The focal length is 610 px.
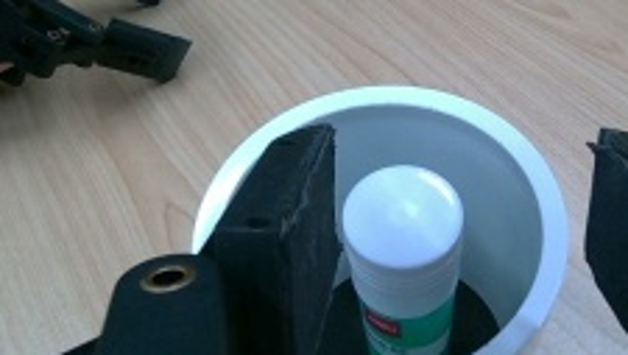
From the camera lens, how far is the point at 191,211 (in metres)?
0.273

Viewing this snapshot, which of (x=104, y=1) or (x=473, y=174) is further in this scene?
(x=104, y=1)

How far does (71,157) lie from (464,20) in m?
0.208

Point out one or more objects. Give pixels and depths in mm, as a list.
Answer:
- glue stick (406, 241): 123 mm
- white cup (523, 185): 143 mm

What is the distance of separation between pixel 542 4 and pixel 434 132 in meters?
0.200

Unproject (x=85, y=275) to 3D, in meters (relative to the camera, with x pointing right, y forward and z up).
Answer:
(-0.090, 0.262, -0.039)

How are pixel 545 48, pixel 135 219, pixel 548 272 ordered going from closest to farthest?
pixel 548 272
pixel 135 219
pixel 545 48

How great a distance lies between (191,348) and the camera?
0.063 meters

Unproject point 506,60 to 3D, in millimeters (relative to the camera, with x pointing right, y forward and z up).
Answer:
(98, 297, 60)

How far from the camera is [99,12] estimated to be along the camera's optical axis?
0.373 metres

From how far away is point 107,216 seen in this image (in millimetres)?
279

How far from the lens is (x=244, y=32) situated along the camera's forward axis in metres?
0.344

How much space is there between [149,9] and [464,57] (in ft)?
0.616

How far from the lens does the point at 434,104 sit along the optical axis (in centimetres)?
15.9

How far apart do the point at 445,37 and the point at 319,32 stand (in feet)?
0.226

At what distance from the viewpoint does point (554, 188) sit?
0.445ft

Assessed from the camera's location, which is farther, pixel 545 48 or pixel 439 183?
pixel 545 48

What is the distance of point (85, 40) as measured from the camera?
0.283 metres
